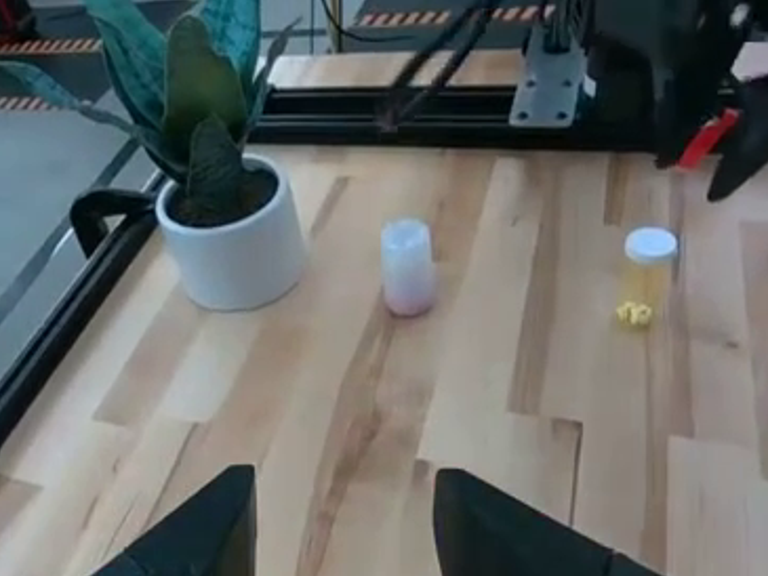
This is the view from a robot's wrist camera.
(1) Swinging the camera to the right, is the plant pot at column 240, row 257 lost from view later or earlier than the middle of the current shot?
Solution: earlier
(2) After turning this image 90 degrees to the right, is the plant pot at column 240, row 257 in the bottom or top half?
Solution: top
